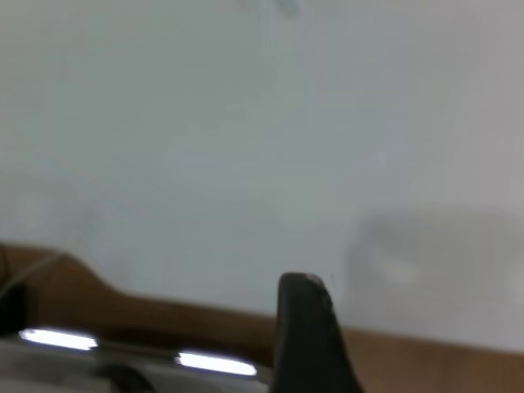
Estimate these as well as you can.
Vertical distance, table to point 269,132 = 0.000m
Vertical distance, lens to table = 0.457m
